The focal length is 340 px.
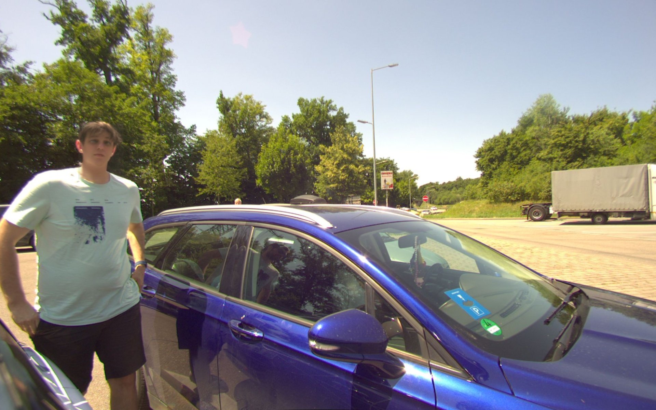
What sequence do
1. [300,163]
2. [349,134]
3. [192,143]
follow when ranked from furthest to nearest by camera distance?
[192,143], [300,163], [349,134]

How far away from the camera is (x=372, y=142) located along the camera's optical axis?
27.1 m

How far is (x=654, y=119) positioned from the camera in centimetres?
3463

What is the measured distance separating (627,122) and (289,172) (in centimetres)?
3972

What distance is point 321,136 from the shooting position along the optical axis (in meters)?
71.8

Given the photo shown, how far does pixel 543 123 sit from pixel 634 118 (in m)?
8.46

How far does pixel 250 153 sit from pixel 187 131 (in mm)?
8372

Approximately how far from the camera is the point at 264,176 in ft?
113

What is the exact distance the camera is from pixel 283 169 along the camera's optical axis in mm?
35086

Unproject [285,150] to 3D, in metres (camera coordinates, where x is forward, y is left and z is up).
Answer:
(35.12, 3.83, 5.31)

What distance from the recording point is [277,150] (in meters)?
35.4

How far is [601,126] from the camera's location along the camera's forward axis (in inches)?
1540

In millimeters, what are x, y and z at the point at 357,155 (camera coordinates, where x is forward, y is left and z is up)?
(24235, -2444, 3325)

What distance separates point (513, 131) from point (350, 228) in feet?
180

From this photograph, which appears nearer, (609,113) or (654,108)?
(654,108)

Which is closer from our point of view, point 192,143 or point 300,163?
point 300,163

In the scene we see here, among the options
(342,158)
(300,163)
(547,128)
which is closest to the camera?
(342,158)

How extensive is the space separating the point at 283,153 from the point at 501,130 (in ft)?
106

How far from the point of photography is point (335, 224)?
2.59 metres

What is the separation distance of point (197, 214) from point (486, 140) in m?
54.9

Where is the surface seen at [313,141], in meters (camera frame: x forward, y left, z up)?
(70.91, 1.92, 12.62)

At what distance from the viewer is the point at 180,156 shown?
3985 centimetres
